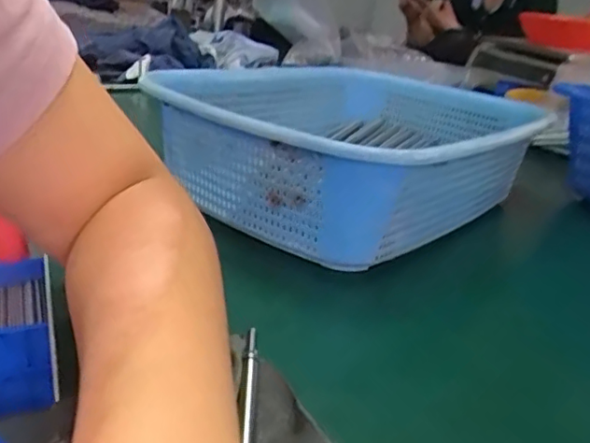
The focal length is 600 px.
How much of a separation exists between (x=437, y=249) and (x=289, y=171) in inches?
19.32

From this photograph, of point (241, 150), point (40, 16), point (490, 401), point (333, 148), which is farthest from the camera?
point (490, 401)

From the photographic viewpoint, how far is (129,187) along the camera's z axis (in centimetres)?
27.0

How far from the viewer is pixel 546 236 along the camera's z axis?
0.624 m

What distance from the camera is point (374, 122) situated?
2.042ft

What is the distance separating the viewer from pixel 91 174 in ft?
0.859

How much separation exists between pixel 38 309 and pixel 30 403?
18.5 centimetres

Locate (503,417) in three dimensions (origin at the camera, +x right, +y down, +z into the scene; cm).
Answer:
(26.5, 24.8, 75.8)

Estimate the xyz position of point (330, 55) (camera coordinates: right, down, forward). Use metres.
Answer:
(0.065, -0.303, 1.088)

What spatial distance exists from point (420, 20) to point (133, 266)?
4.258 feet

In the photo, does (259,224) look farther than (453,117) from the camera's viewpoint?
No

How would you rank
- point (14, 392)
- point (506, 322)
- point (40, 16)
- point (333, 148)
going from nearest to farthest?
point (40, 16) < point (333, 148) < point (506, 322) < point (14, 392)

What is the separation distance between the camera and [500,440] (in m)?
0.763

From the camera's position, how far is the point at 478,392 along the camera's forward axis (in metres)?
0.769

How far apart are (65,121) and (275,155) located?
135mm

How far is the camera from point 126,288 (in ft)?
0.748

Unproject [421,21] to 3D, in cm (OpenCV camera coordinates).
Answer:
(29.4, -46.3, 138.7)

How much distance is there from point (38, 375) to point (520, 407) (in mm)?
908

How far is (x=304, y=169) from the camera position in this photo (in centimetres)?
35.0

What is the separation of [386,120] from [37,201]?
0.429 m

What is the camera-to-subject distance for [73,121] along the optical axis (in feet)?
0.848

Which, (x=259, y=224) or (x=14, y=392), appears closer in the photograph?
(x=259, y=224)

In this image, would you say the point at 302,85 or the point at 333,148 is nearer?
the point at 333,148
